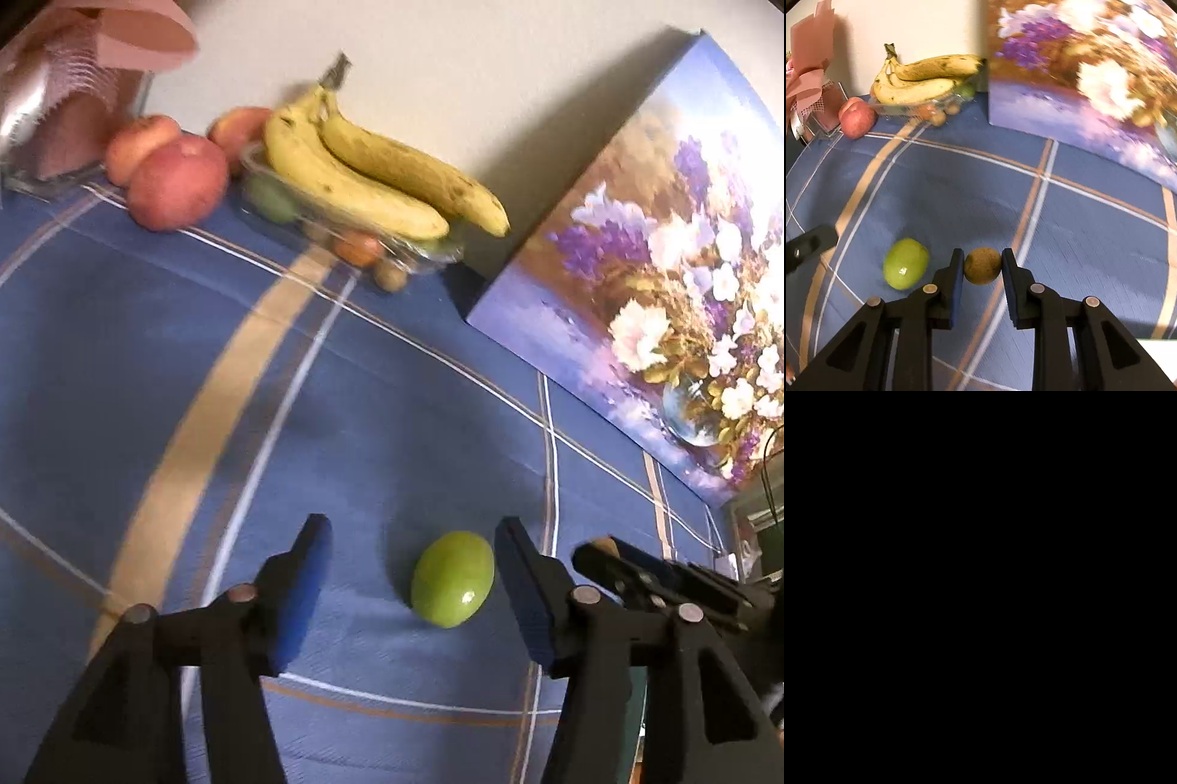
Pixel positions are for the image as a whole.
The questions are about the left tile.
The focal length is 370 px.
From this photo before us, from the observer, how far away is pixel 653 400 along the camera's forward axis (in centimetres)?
34.4

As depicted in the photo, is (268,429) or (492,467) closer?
(268,429)

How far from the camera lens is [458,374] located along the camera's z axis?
10.93 inches

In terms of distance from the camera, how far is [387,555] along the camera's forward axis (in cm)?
17.9

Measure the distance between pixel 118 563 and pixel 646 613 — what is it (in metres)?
0.190

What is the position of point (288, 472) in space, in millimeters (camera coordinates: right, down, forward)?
(-52, 40, 179)

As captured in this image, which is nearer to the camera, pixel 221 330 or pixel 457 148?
pixel 221 330

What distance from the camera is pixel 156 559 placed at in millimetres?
126

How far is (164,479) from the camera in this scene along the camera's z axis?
14.7 centimetres

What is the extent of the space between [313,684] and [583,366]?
346mm

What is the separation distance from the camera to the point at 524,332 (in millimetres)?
322

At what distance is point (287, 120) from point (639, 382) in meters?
0.412

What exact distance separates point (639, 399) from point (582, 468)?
13.1 centimetres

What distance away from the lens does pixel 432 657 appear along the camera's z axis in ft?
0.512

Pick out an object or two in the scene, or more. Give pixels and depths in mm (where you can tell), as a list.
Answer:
- pink gift box [73, 108]
- green fruit [452, 579]: 153 mm
- flower painting [676, 289]: 266 mm

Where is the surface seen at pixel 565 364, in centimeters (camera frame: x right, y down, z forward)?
(16.9, -2.9, 33.5)

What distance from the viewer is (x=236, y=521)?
15.4cm

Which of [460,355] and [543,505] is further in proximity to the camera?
[460,355]
